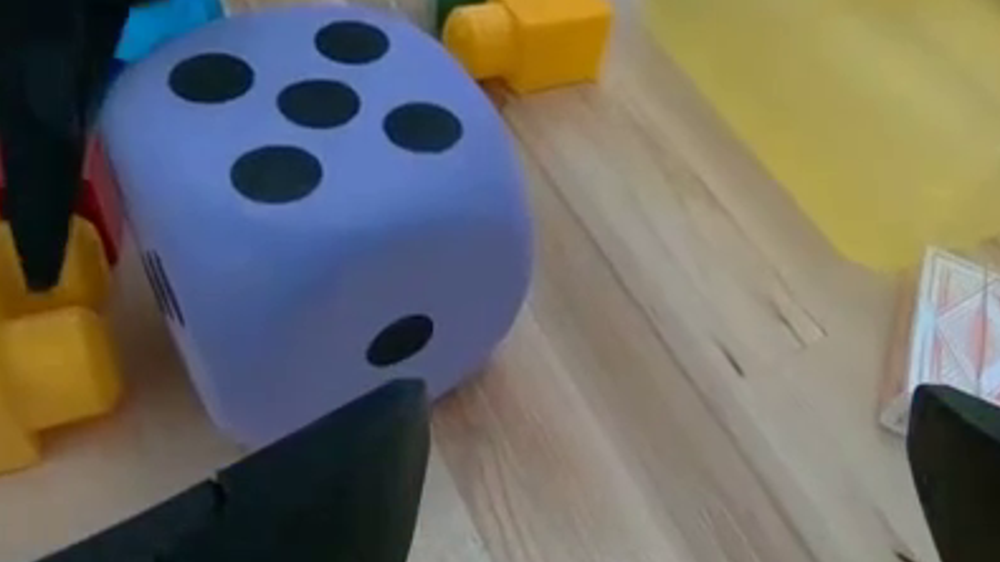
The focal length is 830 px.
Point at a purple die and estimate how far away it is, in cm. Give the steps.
Position in the image: (310, 148)
Opposite edges: (144, 267), (513, 148)
Apparent size = sqrt((513 - 144)^2 + (267 - 148)^2) = 388 px
True size ≈ 7.8 cm
Distance from the camera = focal length * true size / apparent size = 830 * 7.8 / 388 = 16.7 cm
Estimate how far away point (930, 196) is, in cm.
25.6
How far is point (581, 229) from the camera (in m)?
0.28
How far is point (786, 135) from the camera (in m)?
0.30
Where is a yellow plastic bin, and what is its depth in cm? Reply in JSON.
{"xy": [975, 46], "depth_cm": 41.0}
